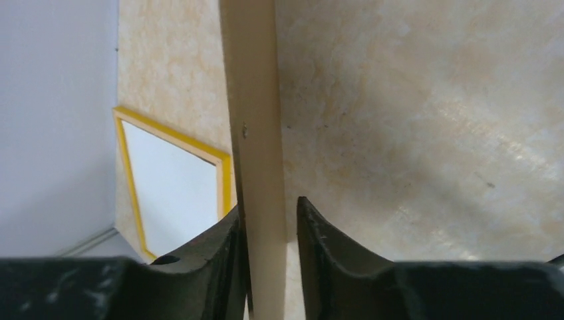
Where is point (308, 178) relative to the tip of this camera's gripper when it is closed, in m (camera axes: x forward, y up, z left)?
(0.253, -0.002, -0.041)

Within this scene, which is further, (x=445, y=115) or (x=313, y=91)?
(x=313, y=91)

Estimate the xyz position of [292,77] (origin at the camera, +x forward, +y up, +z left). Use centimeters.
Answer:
(36.1, 10.5, -1.3)

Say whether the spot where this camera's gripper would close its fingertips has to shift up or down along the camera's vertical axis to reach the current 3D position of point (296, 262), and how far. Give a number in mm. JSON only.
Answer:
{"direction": "down", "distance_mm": 149}

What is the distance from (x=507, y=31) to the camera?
0.23 metres

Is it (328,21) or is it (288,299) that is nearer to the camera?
(328,21)

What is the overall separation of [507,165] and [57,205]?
0.93 m

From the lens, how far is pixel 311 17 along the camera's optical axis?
1.049ft

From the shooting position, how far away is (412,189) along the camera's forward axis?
0.32m

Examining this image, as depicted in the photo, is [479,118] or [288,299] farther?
[288,299]

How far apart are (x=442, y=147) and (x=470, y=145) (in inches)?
0.95

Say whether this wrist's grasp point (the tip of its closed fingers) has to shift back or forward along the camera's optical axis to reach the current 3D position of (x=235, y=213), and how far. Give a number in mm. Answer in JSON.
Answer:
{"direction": "back", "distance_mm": 34}

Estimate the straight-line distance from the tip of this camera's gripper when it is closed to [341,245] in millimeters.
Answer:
68

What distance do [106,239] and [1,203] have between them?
0.38 metres

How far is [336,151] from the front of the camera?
36.3 cm

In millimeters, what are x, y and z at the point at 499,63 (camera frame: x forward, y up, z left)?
(240, 84, -184)

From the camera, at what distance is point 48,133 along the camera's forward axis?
0.60m

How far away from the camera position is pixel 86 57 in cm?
55.4

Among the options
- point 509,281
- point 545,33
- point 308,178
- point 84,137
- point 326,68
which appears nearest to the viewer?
point 509,281

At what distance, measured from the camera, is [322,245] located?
0.278 feet

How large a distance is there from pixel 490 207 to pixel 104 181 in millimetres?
886

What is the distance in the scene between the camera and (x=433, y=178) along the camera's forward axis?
30.6 centimetres

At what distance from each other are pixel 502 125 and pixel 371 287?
28.8cm

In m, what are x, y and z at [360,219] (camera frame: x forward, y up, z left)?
(0.379, -0.076, -0.103)

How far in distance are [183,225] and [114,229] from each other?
476mm

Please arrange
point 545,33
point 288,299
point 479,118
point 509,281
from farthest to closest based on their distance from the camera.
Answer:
point 288,299 > point 479,118 > point 545,33 > point 509,281

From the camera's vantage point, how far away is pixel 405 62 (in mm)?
281
